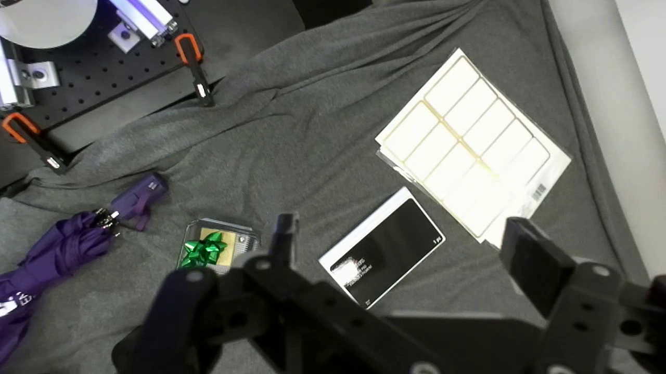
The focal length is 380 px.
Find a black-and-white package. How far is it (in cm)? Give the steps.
Pixel: (387, 250)
Edge pixels: (360, 222), (406, 275)
Size in pixels = sqrt((406 - 360)^2 + (275 - 222)^2) = 70 px
Actual size: about 12.9 cm
Depth = focal length * actual size / size in pixels = 380 * 12.9 / 70 = 70.0 cm
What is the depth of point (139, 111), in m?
0.576
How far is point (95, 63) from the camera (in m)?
0.551
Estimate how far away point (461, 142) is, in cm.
68.8
